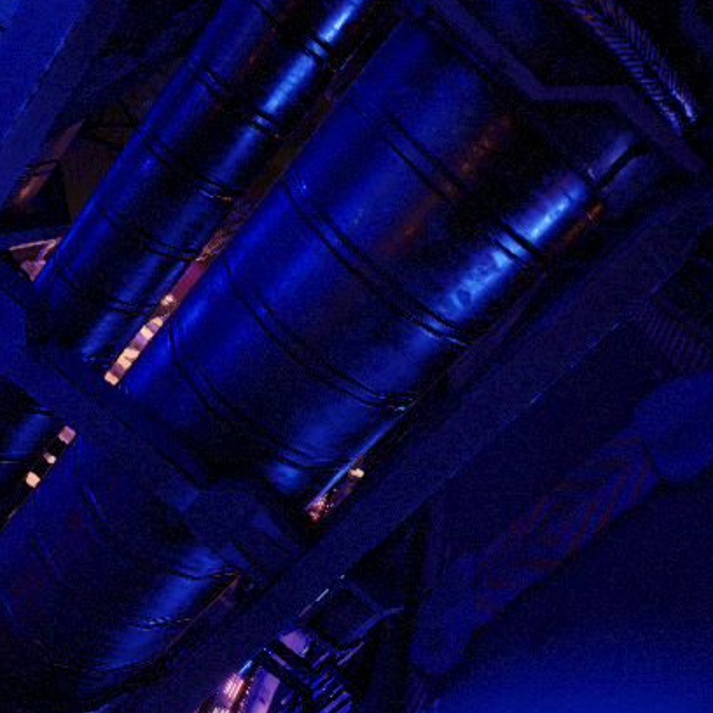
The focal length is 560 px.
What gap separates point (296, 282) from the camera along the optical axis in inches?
98.2

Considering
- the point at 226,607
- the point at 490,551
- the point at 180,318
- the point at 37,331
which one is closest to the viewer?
the point at 37,331

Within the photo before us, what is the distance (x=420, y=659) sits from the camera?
4302mm

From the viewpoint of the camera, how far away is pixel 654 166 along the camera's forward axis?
214 centimetres

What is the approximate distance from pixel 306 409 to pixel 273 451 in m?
0.30

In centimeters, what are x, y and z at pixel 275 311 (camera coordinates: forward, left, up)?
(256, 35, 21)

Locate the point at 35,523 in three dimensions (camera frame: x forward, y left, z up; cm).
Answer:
(347, 178, -92)

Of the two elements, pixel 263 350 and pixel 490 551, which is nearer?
pixel 263 350

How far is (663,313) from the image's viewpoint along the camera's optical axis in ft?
15.6

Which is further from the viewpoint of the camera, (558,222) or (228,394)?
(228,394)

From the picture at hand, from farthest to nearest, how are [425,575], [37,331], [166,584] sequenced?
[425,575] > [166,584] > [37,331]

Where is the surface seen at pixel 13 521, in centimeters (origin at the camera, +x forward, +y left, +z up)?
(371, 203, -97)

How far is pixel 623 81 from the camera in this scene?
182cm

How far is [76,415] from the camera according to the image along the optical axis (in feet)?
8.41

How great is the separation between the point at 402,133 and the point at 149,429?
5.50 feet

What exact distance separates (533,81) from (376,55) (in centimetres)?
101

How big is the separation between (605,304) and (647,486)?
77.7 inches

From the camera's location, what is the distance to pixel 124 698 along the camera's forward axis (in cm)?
409

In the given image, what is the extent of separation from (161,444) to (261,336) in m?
0.63

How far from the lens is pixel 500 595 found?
13.0 feet

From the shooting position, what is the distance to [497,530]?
15.4 ft

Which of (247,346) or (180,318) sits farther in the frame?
(180,318)

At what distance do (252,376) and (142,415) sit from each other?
49 cm
